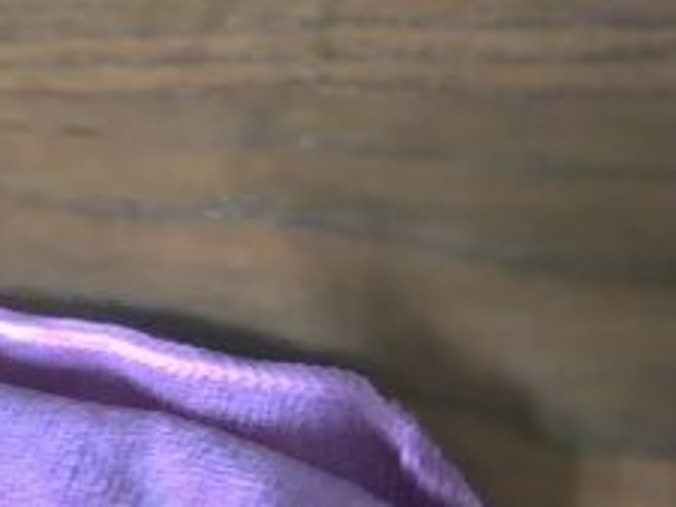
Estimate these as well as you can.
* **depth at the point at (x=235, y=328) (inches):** 7.0
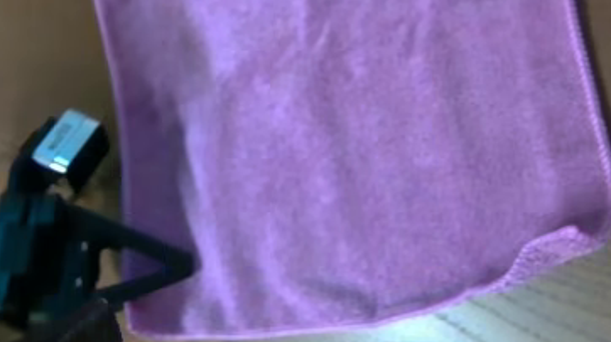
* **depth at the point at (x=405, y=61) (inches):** 11.0
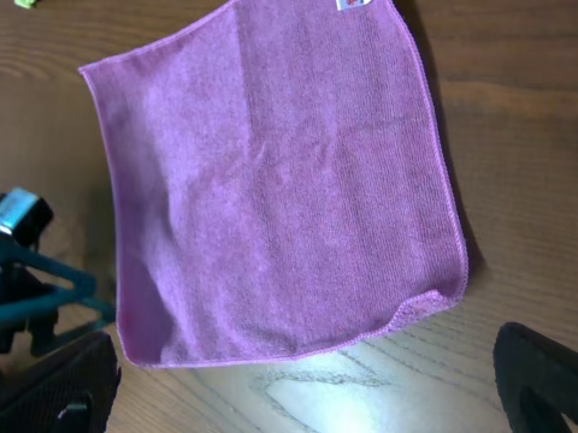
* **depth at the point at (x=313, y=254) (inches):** 11.4
